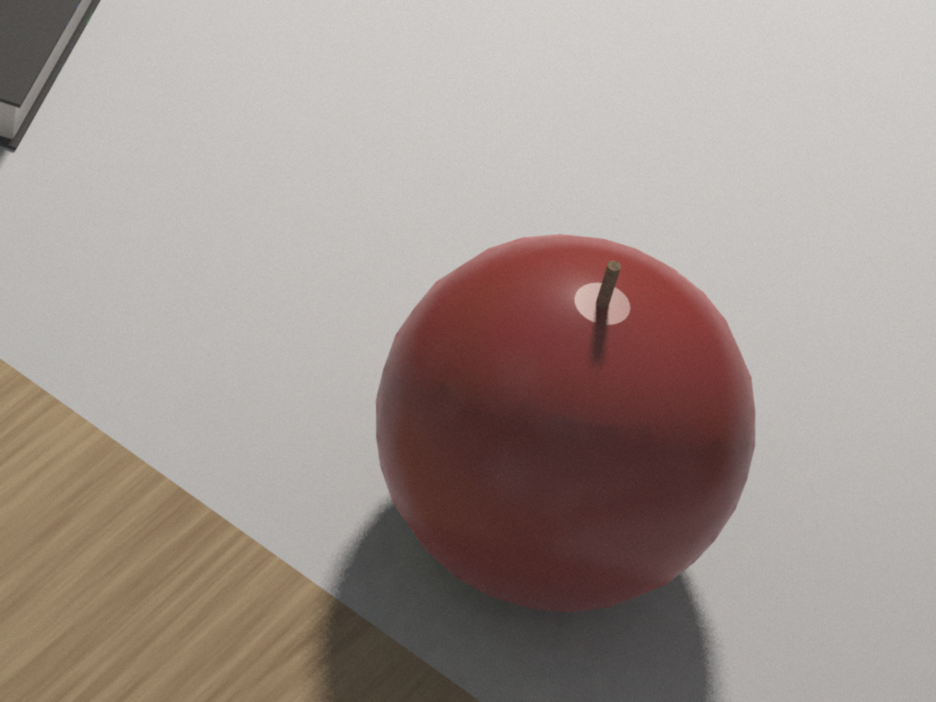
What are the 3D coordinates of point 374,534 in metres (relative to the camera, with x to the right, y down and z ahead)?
(-0.018, 0.036, 0.599)

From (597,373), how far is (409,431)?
0.04 m

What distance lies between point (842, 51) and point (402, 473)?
0.21 m

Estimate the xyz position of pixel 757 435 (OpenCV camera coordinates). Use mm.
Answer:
(61, 18, 636)

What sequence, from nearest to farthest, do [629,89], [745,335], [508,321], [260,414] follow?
[508,321], [260,414], [745,335], [629,89]

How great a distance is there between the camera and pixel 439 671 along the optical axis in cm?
57.9

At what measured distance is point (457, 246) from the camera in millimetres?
657

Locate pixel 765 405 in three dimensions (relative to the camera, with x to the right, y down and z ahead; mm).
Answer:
(63, 11, 642)

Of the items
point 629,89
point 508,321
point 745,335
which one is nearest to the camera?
point 508,321

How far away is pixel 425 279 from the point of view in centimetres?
64.8

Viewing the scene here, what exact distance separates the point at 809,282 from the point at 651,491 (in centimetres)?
13.1

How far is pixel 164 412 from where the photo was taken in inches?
24.03

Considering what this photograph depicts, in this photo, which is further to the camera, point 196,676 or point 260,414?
point 260,414

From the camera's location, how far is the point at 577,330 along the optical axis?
55.4 centimetres

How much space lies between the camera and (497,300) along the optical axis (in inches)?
22.03

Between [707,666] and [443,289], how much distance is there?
9.2 cm

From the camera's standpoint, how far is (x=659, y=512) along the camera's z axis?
1.818 feet

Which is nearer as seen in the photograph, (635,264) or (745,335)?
(635,264)

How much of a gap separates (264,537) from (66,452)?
0.140 feet

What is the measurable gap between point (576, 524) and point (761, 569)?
0.239ft

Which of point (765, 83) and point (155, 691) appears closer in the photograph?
point (155, 691)

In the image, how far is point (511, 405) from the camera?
0.55 m

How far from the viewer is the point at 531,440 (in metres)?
0.55
